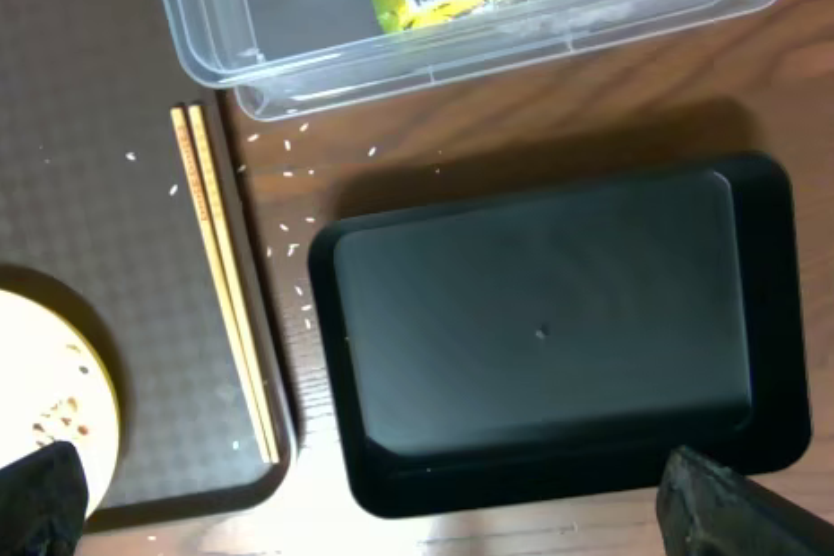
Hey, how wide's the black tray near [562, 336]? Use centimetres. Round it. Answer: 19
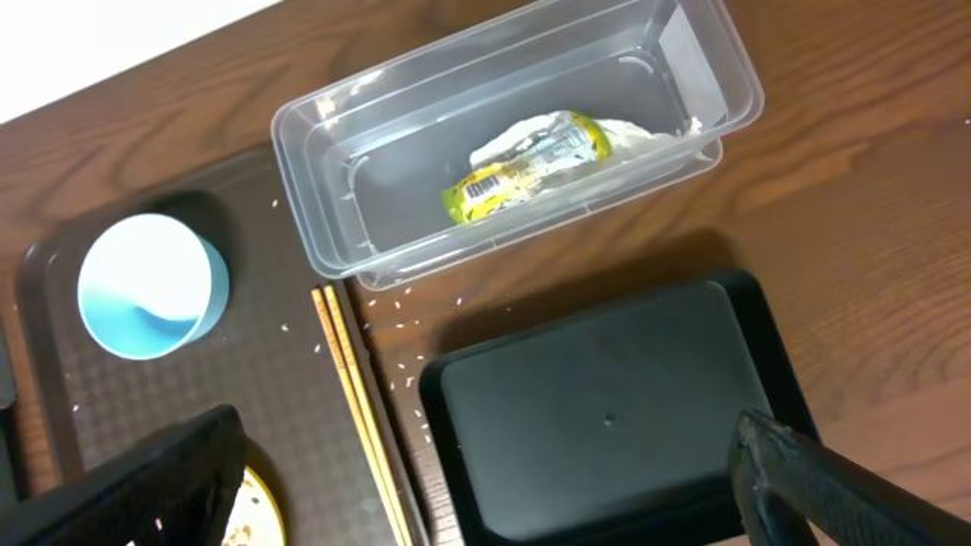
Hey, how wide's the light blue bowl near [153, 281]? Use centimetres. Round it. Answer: 12
